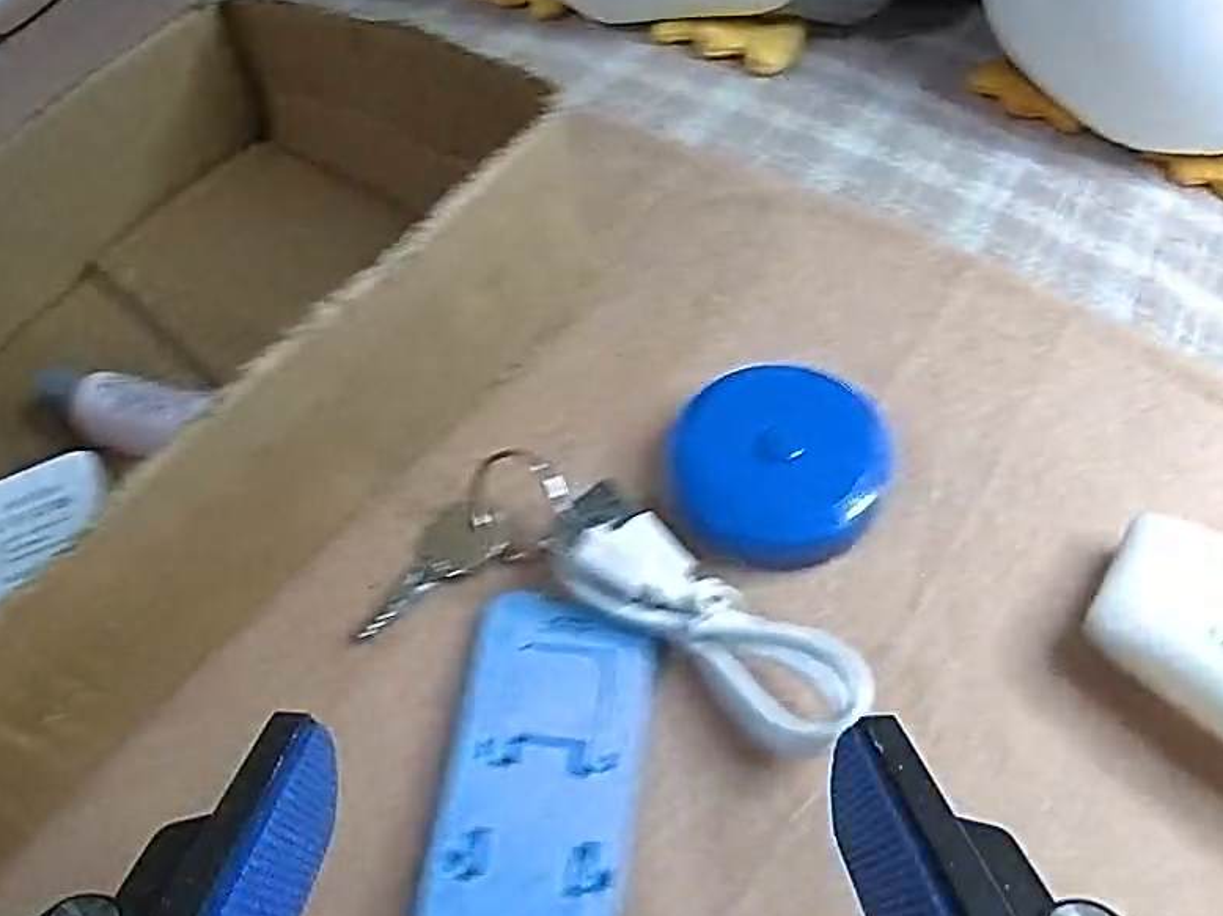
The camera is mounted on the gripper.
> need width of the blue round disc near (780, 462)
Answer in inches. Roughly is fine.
about 2 in
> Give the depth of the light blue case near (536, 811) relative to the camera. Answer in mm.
about 181 mm
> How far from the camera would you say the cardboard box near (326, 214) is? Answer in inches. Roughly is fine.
about 11 in
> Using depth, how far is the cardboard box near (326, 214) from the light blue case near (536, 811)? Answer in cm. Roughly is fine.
about 20 cm
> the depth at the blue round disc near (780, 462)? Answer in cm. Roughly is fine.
about 21 cm
